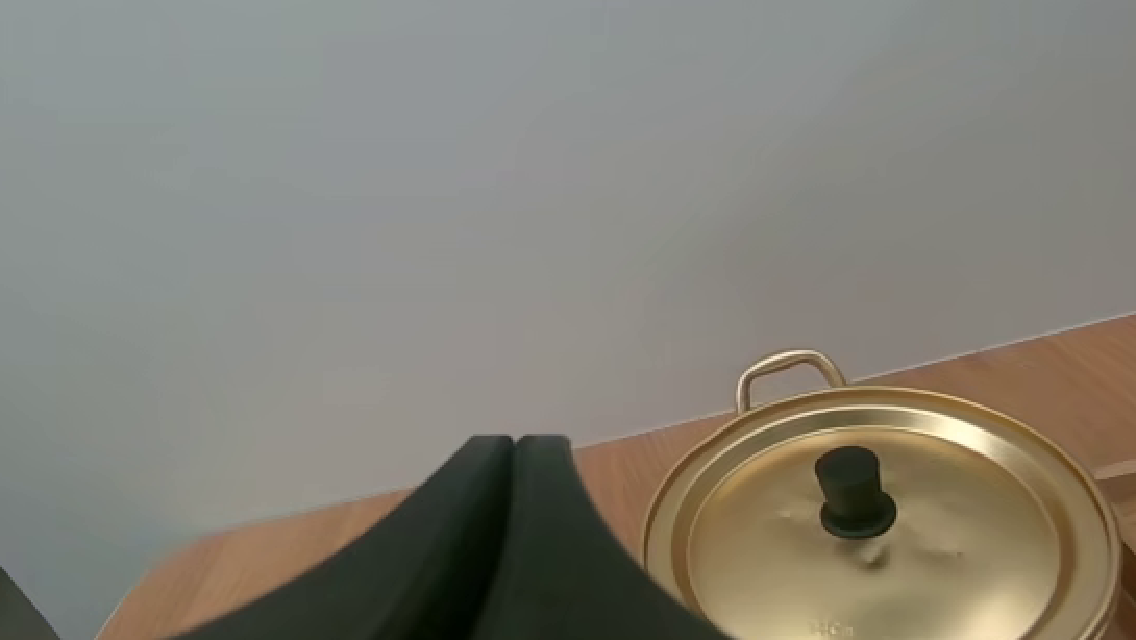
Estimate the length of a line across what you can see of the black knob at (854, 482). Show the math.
Real size: about 3.3 cm
Opposite edges: (850, 446), (861, 537)
Size in the image = sqrt((861 - 850)^2 + (537 - 446)^2) = 92 px
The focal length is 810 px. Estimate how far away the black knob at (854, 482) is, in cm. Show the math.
Depth = focal length * real size / size in the image = 810 * 3.3 / 92 = 29.1 cm
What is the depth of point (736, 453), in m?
0.364
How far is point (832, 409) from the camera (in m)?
0.370
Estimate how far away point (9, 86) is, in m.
0.420
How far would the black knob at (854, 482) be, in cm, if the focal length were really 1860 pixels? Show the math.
Depth = focal length * real size / size in the image = 1860 * 3.3 / 92 = 66.7 cm
